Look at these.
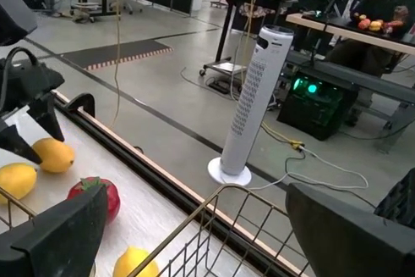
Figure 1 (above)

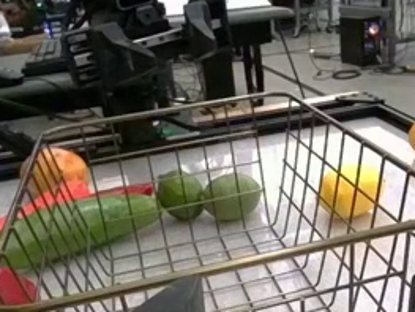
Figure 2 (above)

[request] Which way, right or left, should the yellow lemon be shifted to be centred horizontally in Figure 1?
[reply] right
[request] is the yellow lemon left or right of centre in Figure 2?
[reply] right
